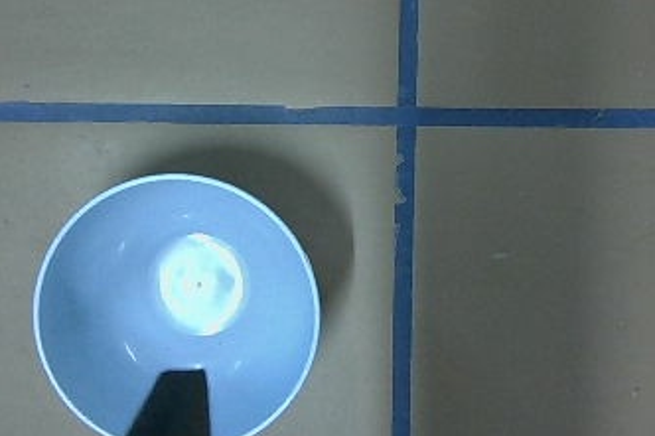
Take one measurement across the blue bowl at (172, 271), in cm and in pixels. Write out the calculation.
Real span ≈ 13.9 cm
Edges: (34, 298), (319, 321)
Span in pixels = sqrt((319 - 34)^2 + (321 - 298)^2) = 286 px
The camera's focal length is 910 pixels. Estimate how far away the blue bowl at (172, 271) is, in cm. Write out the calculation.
Distance from the camera = focal length * real span / span in pixels = 910 * 13.9 / 286 = 44.2 cm
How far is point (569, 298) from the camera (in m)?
0.491
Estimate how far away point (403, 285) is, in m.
0.492
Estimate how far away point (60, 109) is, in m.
0.484
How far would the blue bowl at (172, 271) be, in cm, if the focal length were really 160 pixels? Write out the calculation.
Distance from the camera = focal length * real span / span in pixels = 160 * 13.9 / 286 = 7.8 cm
